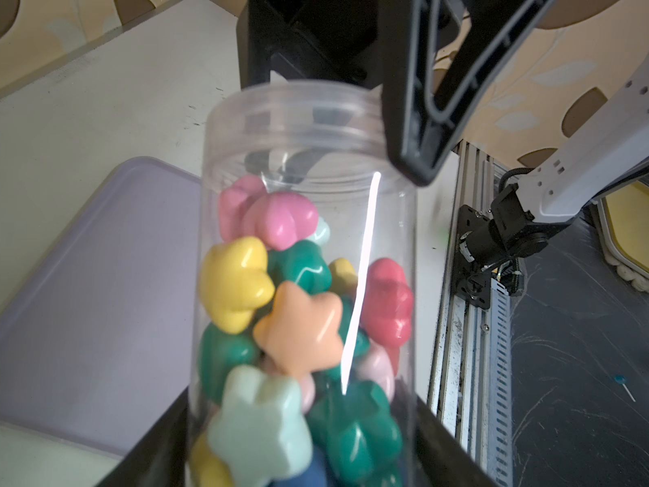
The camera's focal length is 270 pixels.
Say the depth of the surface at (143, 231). It's roughly 0.329 meters from the lens.
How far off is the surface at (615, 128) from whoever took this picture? 0.312 meters, roughly.
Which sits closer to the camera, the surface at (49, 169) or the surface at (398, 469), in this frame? Going with the surface at (398, 469).
